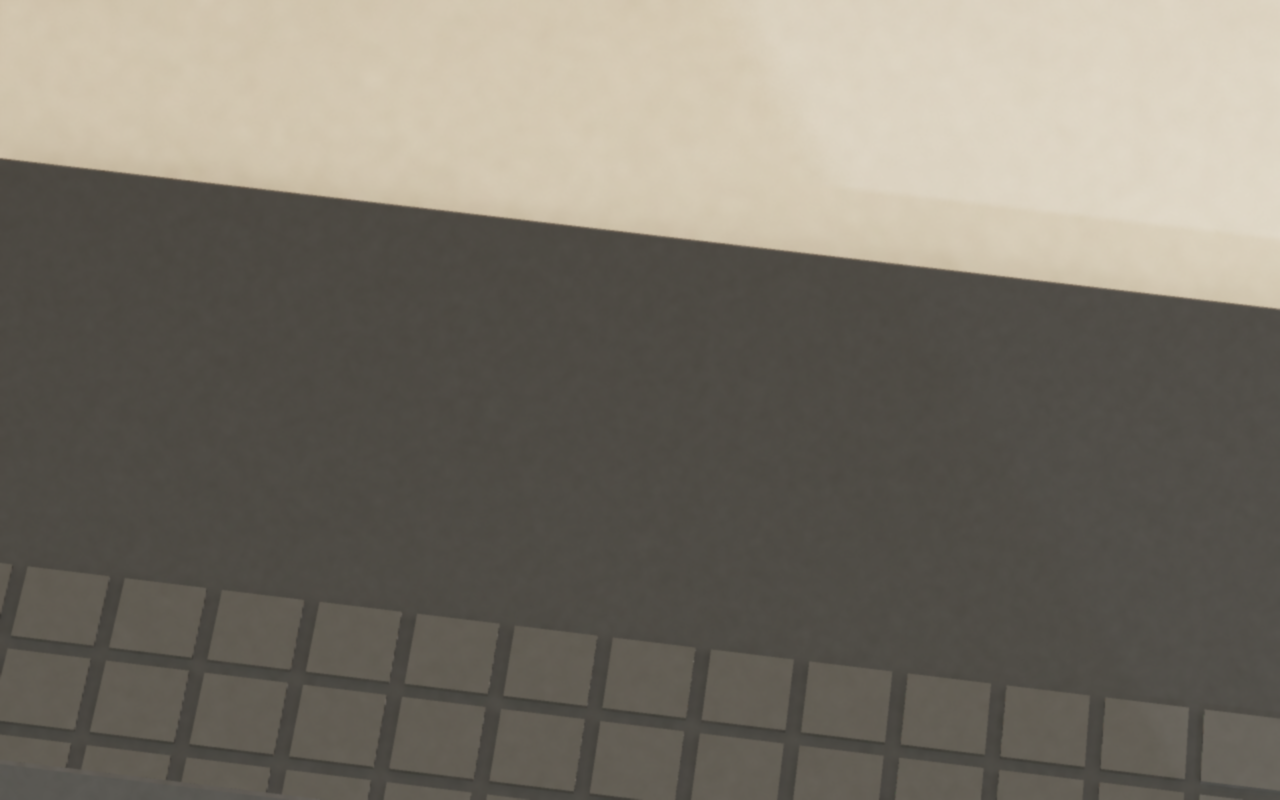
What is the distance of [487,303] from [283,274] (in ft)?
0.138

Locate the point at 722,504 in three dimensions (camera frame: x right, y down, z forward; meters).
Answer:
(0.016, 0.021, 0.868)

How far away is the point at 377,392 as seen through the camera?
881 millimetres

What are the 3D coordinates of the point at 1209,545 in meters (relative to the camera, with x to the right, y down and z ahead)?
(0.112, 0.029, 0.866)

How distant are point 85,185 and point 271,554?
100mm

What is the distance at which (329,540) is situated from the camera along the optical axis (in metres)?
0.860

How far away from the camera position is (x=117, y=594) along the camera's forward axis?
851 mm

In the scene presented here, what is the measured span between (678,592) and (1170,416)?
10.8cm

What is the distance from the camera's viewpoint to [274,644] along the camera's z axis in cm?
84.4

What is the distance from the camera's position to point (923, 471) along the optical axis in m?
0.874

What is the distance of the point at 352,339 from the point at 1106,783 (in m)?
0.178

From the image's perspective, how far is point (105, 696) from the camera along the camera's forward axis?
0.836 metres

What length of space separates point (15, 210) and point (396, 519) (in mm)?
110

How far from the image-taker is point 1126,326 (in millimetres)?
897

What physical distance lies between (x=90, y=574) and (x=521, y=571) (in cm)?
8.3

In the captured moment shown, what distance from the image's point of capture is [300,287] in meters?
0.895

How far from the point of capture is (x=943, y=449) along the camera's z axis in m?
0.878

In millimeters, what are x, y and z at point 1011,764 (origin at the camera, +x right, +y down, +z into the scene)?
(70, 69, 835)
